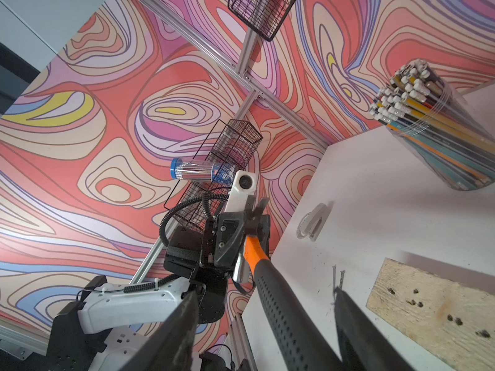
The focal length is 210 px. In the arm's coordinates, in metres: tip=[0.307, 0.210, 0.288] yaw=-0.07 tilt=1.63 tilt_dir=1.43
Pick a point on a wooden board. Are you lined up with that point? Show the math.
Wooden board: pixel (466, 349)
Where the gripper would land, going straight down: (284, 314)
Gap right in the picture ≈ 0.017 m
Gap up in the picture ≈ 0.068 m (as if seen from straight overhead; perspective puts the point's pixel below the landing spot)
Picture right, in the arm's axes = (cos(yaw), sin(yaw)) = (cos(-0.07), sin(-0.07)) = (0.998, -0.070)
Picture up, in the arm's axes = (-sin(yaw), cos(yaw)) = (0.070, 0.998)
Move = gap right × picture right + gap up × picture up = 0.017 × (0.998, -0.070) + 0.068 × (0.070, 0.998) = (0.022, 0.067) m
Goal = tip + move = (0.307, 0.210) + (0.022, 0.067) = (0.329, 0.277) m
Distance to move = √(0.022² + 0.067²) = 0.071 m
Lined up (within 0.02 m)? 0.071 ≥ 0.02, so no
